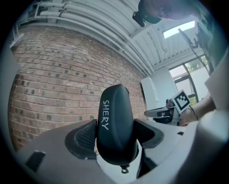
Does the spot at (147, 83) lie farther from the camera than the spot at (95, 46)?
yes

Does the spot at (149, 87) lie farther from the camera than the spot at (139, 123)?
yes

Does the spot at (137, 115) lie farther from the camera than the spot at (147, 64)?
no

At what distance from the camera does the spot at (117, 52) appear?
around 119.8 cm

